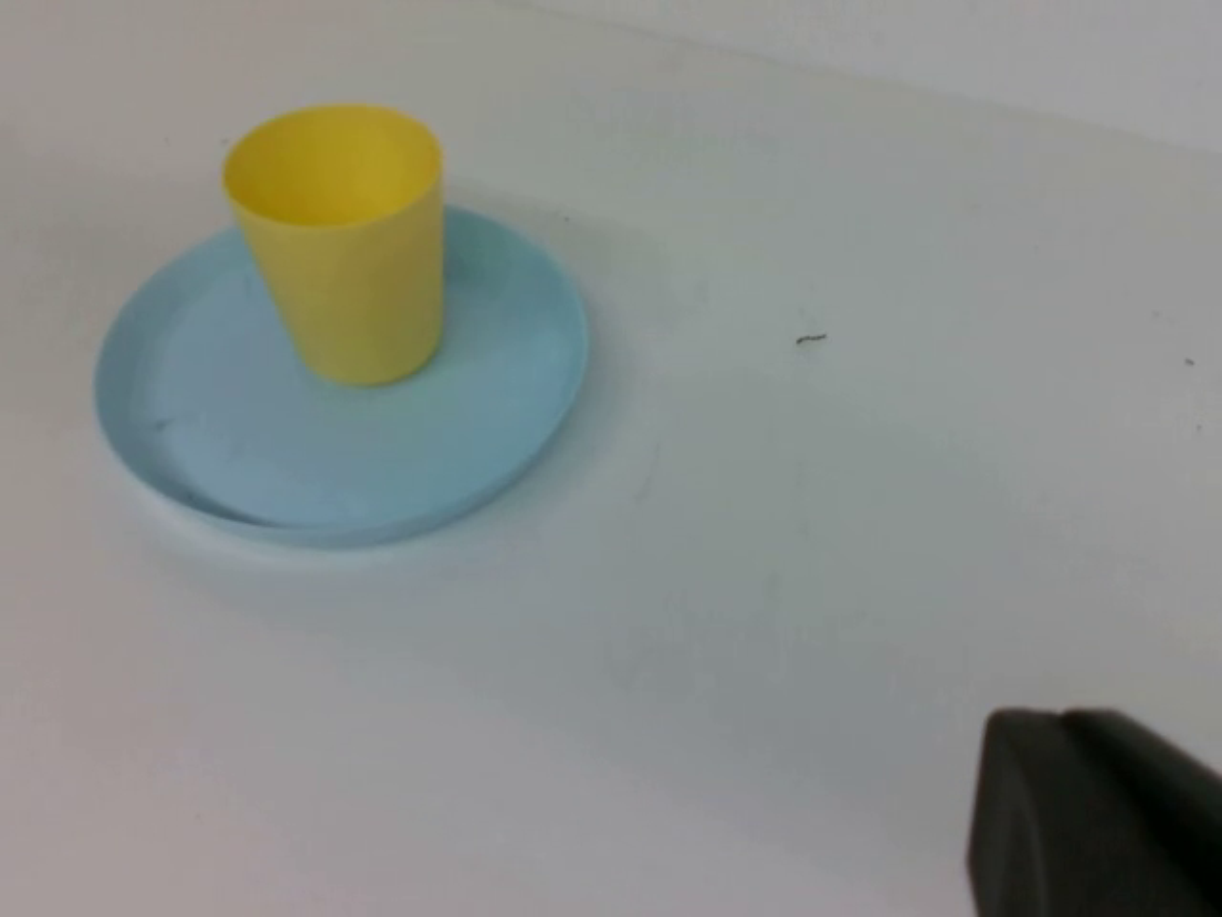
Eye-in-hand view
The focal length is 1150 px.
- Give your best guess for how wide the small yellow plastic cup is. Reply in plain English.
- Looks like 2.7 inches.
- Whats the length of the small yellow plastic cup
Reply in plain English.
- I make the small yellow plastic cup about 4.0 inches.
